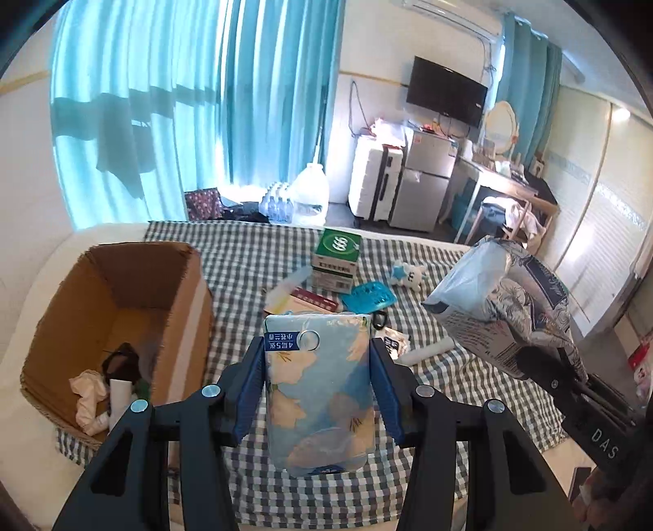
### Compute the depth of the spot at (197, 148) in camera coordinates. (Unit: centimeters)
approx. 150.2 cm

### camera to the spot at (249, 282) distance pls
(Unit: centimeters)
approx. 47.0 cm

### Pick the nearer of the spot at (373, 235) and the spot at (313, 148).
the spot at (373, 235)

